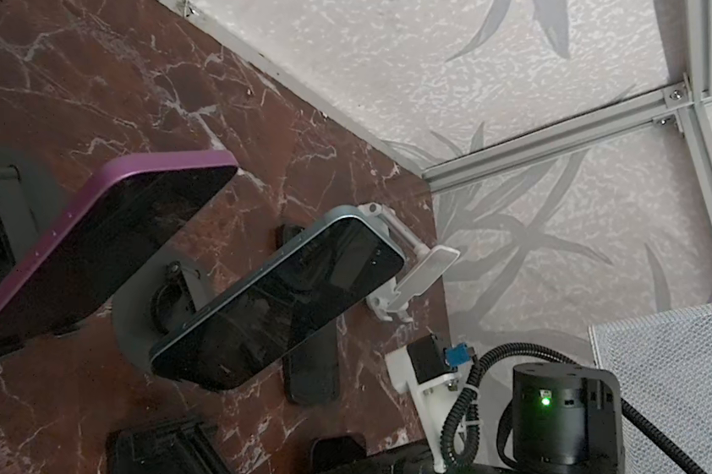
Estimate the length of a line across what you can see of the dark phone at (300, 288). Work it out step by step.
Actual size ≈ 14.7 cm
Opposite edges: (178, 379), (378, 232)
Apparent size = √((378 - 178)² + (379 - 232)²) = 248 px
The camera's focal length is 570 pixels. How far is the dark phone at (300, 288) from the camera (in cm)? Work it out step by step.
Distance from the camera = focal length · actual size / apparent size = 570 · 14.7 / 248 = 33.8 cm
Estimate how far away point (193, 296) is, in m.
0.38
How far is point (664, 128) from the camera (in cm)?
76.4
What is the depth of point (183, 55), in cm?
45.0
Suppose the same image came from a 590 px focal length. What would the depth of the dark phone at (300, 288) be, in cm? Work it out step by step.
Distance from the camera = focal length · actual size / apparent size = 590 · 14.7 / 248 = 35.0 cm
